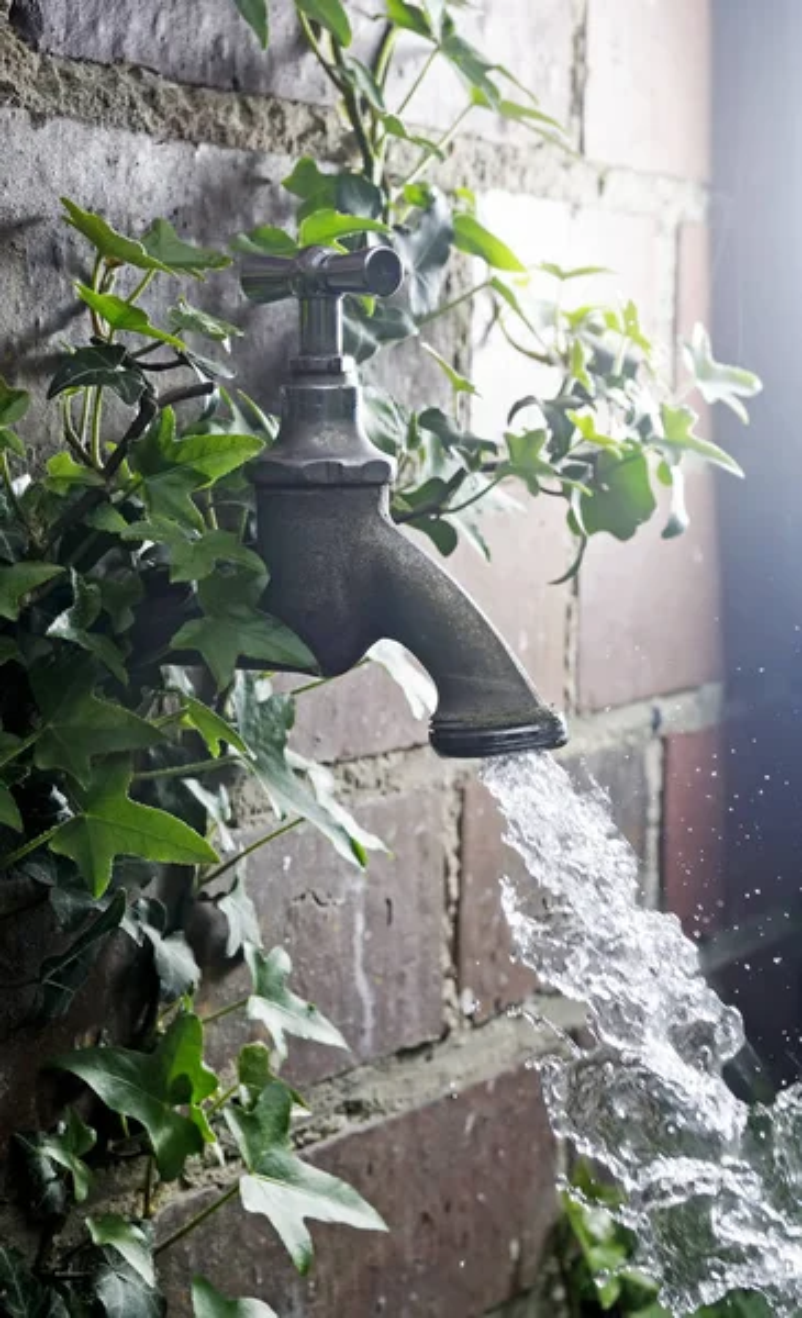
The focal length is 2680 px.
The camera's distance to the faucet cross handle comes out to 0.643 metres.
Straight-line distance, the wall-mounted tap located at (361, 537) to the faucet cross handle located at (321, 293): 0.059 metres.
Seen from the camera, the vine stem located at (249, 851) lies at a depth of 0.716 metres.
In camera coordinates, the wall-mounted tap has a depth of 0.643 metres.
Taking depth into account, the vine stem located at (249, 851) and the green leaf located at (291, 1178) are 0.087 metres apart.
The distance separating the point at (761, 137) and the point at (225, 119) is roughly 0.316 metres.
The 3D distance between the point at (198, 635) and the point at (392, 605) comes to 0.049 metres.
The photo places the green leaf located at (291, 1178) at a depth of 0.693 metres.
